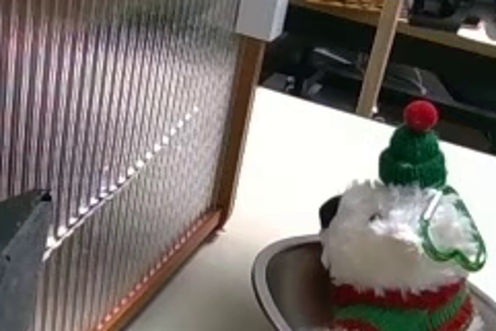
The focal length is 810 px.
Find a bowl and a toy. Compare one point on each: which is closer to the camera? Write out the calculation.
Bowl: at (293, 286), depth ≈ 39.7 cm
Toy: at (402, 241), depth ≈ 34.1 cm
Depths: 34.1 < 39.7
Closer: toy
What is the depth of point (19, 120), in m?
0.231
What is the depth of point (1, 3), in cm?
20.6
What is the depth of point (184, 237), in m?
0.428
